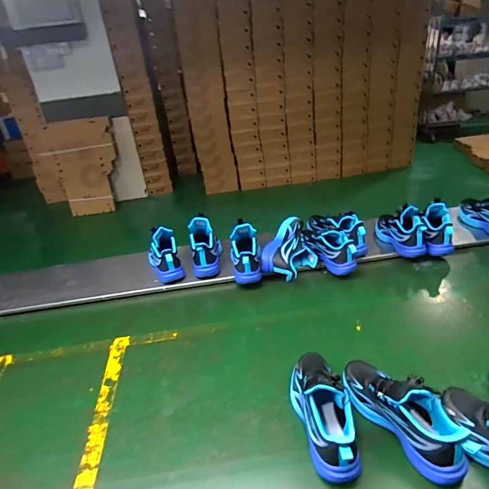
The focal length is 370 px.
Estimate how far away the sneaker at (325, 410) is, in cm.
68.1
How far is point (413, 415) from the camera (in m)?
0.619
